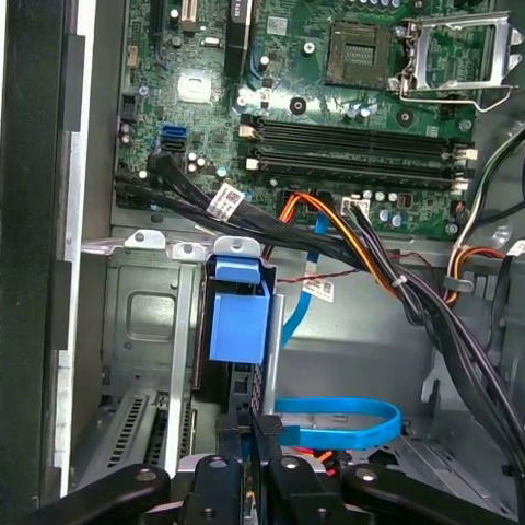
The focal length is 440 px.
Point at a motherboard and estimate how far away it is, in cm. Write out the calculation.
Position in the image: (270, 95)
Endpoints: (122, 88), (475, 120)
Size in the image = √((475 − 122)² + (120 − 88)²) = 354 px
True size ≈ 24.5 cm
Distance = focal length × true size ÷ size in the image = 440 × 24.5 ÷ 354 = 30.5 cm
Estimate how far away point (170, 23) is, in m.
0.287
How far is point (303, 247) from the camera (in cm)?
25.2
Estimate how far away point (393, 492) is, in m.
0.102
